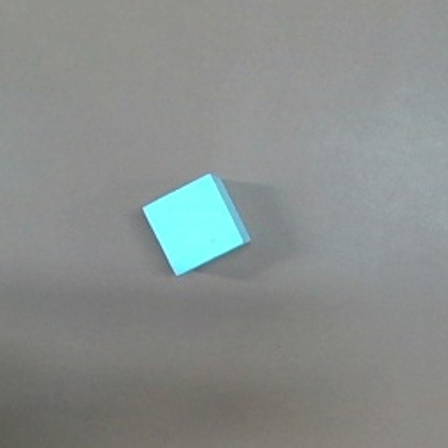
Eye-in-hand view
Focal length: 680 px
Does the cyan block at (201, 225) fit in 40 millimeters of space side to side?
No
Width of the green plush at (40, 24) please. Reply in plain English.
I don't see the green plush anywhere in the frame.
